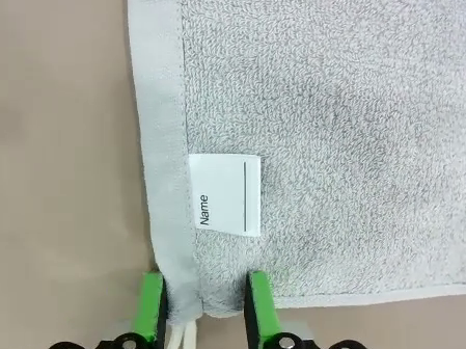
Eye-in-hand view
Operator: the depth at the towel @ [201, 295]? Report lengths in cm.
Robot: I'd estimate 16cm.
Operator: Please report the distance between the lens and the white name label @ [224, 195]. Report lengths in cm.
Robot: Close to 14cm.
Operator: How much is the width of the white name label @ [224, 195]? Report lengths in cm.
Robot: Probably around 3cm.
